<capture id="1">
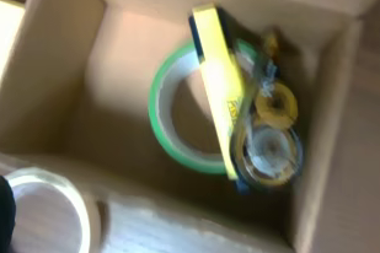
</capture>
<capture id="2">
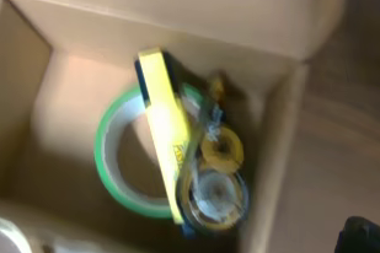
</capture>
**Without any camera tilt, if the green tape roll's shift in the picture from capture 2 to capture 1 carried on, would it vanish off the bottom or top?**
Top

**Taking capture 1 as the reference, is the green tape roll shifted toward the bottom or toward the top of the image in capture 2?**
Toward the bottom

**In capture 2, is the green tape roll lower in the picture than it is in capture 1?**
Yes

